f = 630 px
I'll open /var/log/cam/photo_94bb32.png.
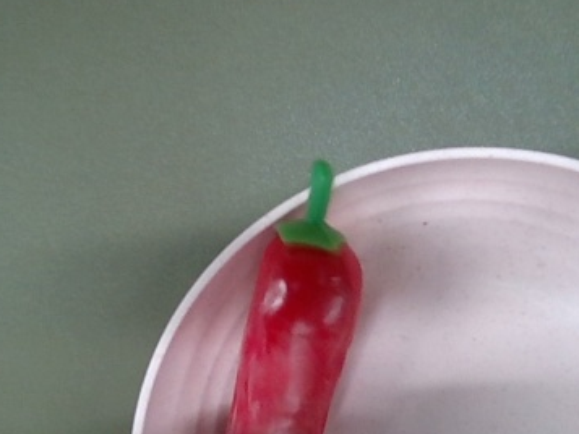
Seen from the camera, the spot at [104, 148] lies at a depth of 21.1 cm.
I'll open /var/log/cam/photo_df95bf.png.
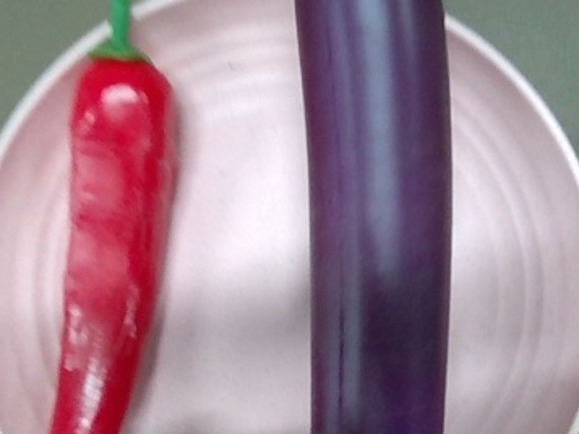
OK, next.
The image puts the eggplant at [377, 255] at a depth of 15.8 cm.
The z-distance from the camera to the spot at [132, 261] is 19.8 cm.
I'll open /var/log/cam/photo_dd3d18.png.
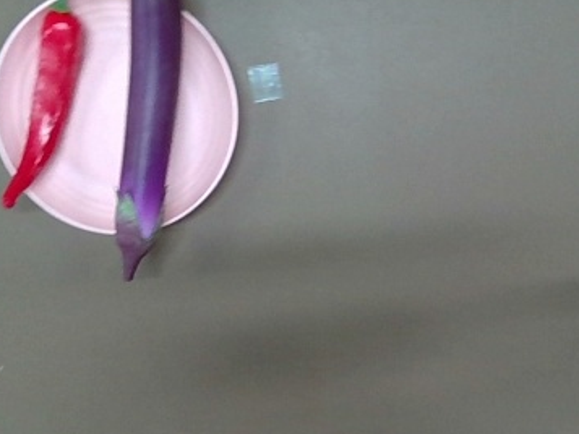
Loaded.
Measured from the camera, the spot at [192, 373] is 57.2 cm away.
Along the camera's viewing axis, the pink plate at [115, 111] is 53.8 cm out.
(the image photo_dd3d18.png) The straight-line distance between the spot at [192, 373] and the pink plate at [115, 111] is 24.1 cm.
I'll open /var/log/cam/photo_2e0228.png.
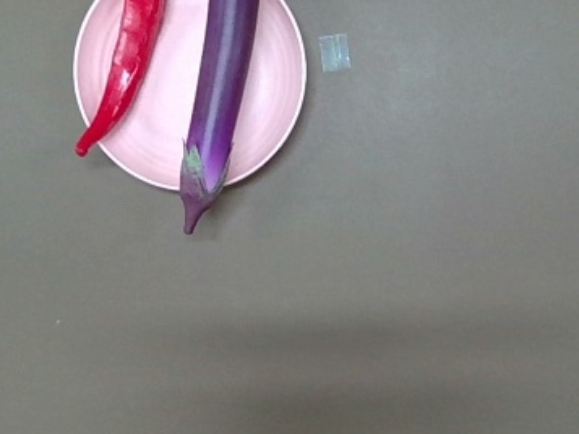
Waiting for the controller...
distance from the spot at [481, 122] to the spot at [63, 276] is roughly 39.8 cm
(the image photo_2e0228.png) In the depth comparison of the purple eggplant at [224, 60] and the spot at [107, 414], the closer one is the purple eggplant at [224, 60].
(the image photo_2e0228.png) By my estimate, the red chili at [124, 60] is 53.9 cm from the camera.
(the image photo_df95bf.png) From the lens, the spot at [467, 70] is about 19.2 cm away.
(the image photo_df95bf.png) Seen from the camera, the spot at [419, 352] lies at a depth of 15.8 cm.
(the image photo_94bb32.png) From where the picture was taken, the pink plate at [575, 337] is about 18.0 cm away.
